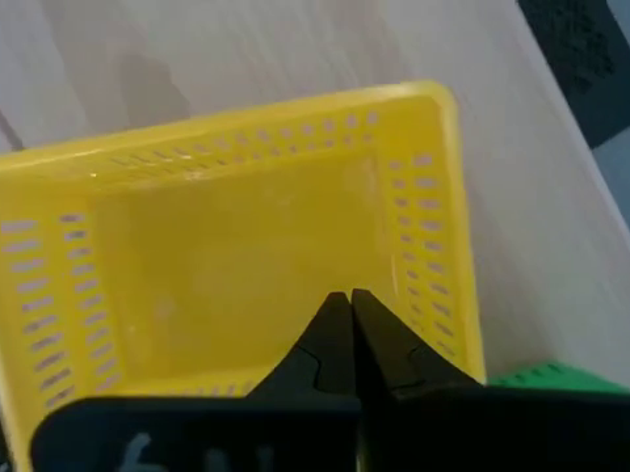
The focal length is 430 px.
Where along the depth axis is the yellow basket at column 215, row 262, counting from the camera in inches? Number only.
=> 7.4
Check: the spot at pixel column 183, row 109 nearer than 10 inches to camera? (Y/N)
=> Y.
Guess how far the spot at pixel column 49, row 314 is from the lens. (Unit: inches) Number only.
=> 6.0
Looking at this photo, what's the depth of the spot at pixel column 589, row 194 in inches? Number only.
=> 7.2
